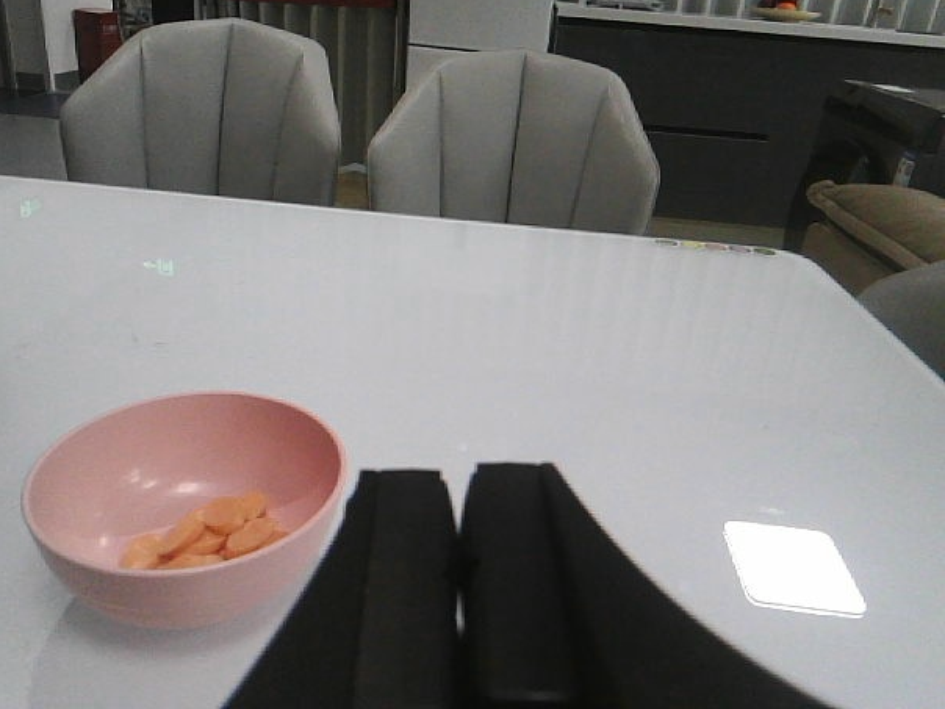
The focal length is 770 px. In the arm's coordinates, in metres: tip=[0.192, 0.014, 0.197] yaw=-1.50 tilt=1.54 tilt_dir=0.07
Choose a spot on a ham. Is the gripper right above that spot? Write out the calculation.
Ham: pixel (202, 529)
Spot straight below the gripper: (459, 527)
Error right in the picture ≈ -0.114 m
Error up in the picture ≈ 0.203 m
Picture right, in the arm's axes = (cos(yaw), sin(yaw)) = (cos(-1.50), sin(-1.50)) = (0.071, -0.997)
Picture up, in the arm's axes = (-sin(yaw), cos(yaw)) = (0.997, 0.071)
Move = error right × picture right + error up × picture up = -0.114 × (0.071, -0.997) + 0.203 × (0.997, 0.071) = (0.194, 0.128) m
Goal = tip + move = (0.192, 0.014) + (0.194, 0.128) = (0.386, 0.142) m
Distance to move = √(0.194² + 0.128²) = 0.232 m
Lined up (within 0.02 m)? 0.232 ≥ 0.02, so no
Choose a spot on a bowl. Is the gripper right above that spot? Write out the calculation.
Bowl: pixel (183, 503)
Spot straight below the gripper: (459, 527)
Error right in the picture ≈ -0.127 m
Error up in the picture ≈ 0.218 m
Picture right, in the arm's axes = (cos(yaw), sin(yaw)) = (cos(-1.50), sin(-1.50)) = (0.071, -0.997)
Picture up, in the arm's axes = (-sin(yaw), cos(yaw)) = (0.997, 0.071)
Move = error right × picture right + error up × picture up = -0.127 × (0.071, -0.997) + 0.218 × (0.997, 0.071) = (0.208, 0.142) m
Goal = tip + move = (0.192, 0.014) + (0.208, 0.142) = (0.400, 0.156) m
Distance to move = √(0.208² + 0.142²) = 0.252 m
Lined up (within 0.02 m)? 0.252 ≥ 0.02, so no
